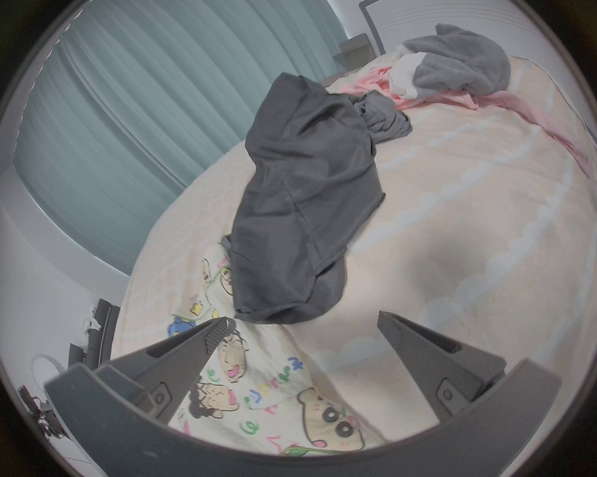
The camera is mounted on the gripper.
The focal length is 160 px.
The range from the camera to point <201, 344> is 6 centimetres.
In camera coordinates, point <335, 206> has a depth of 16 centimetres.
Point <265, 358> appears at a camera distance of 10 centimetres.
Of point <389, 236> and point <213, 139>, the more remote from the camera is point <213, 139>.
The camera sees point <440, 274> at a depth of 9 centimetres.
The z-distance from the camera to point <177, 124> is 80 centimetres.
